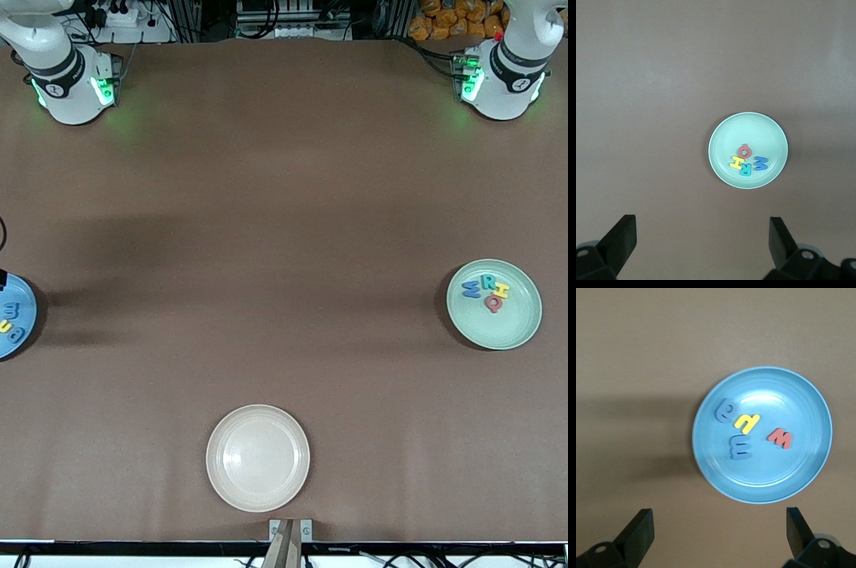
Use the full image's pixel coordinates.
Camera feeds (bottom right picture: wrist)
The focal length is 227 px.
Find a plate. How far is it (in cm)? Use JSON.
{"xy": [803, 463], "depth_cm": 34.2}
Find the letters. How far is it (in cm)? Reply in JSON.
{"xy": [749, 422], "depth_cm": 31.9}
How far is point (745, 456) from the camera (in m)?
0.332
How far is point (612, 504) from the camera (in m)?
0.333
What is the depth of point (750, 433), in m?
0.330
